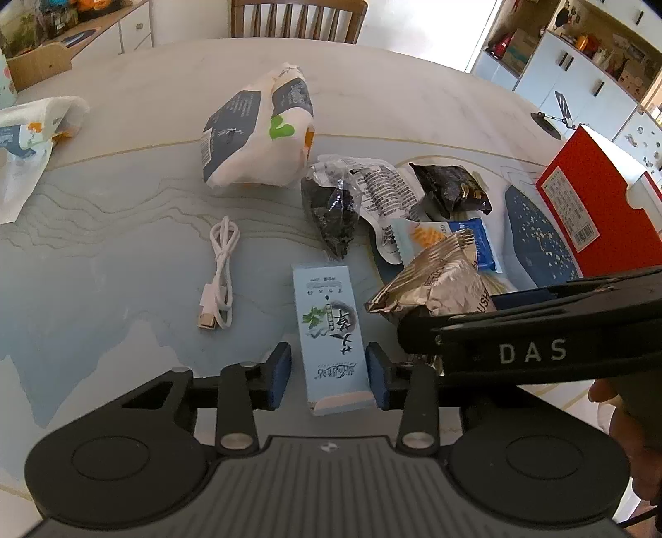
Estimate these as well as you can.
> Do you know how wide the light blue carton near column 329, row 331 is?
Just about 2.9 cm.
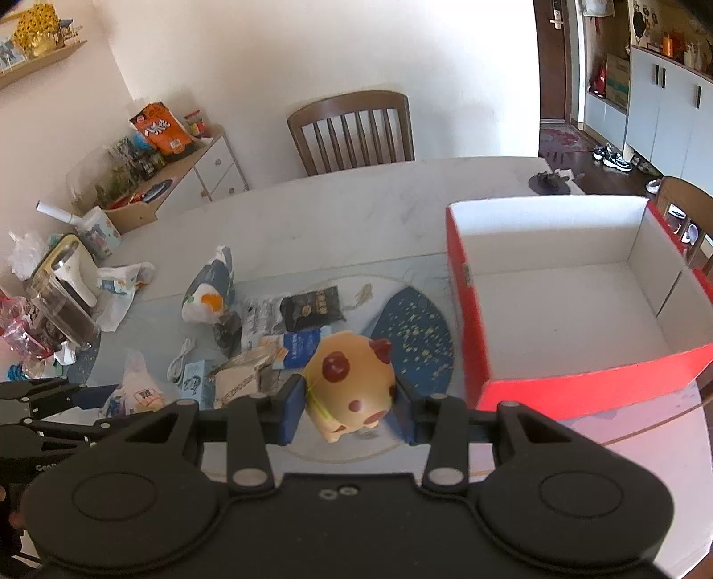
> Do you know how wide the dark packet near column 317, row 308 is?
Just about 4.3 cm.
